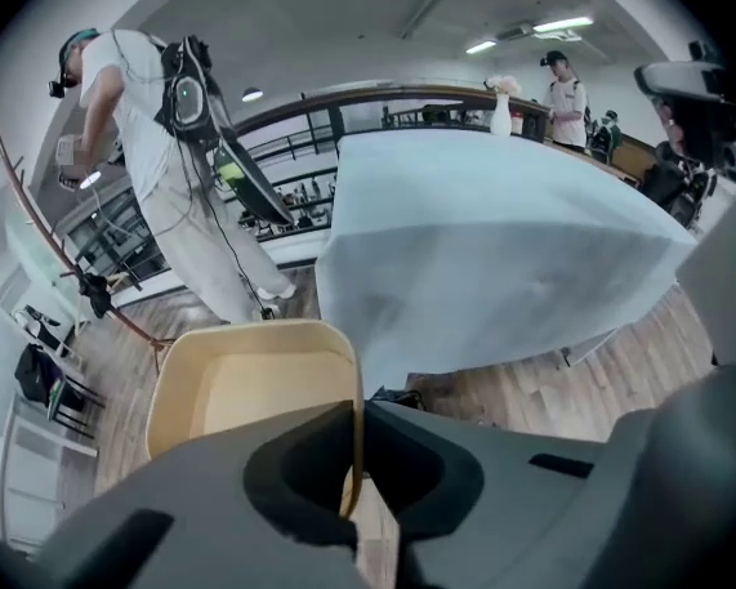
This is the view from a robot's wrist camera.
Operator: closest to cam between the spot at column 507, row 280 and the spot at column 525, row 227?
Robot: spot at column 525, row 227
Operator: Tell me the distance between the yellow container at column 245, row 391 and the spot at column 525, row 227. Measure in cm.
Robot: 24.1
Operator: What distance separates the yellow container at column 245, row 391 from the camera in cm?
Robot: 12.8
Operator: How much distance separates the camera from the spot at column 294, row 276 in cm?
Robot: 129.5
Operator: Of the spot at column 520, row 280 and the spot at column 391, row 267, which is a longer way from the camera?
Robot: spot at column 520, row 280
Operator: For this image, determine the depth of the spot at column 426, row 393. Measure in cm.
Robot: 70.0
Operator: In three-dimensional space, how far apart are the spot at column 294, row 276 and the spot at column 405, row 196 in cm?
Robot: 127.5
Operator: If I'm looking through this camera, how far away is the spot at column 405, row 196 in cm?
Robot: 14.0
